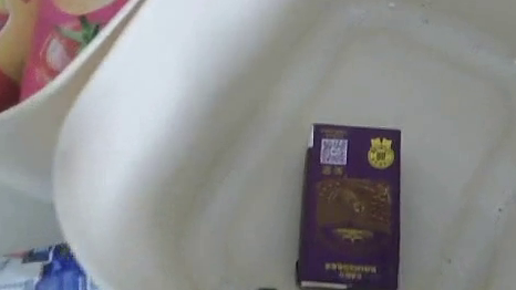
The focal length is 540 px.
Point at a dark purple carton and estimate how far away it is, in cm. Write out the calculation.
Position in the image: (350, 236)
Endpoints: (303, 205), (399, 211)
Size in pixels = sqrt((399 - 303)^2 + (211 - 205)^2) = 96 px
True size: about 4.8 cm
Depth = focal length * true size / size in pixels = 540 * 4.8 / 96 = 27.0 cm
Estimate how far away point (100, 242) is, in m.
0.19
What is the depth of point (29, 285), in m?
0.26
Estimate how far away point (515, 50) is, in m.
0.33
